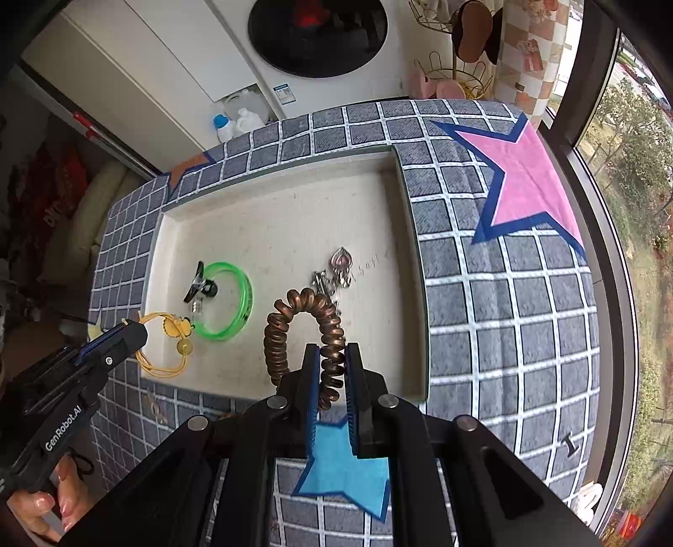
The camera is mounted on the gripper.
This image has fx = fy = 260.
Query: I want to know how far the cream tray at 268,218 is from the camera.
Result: 10.2 inches
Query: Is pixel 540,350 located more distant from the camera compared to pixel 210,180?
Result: no
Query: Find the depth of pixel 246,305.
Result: 9.0 inches
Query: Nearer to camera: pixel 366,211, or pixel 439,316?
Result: pixel 439,316
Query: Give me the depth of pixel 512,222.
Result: 7.5 inches
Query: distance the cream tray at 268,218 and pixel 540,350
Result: 11.4 inches
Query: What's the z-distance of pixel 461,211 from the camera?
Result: 8.2 inches
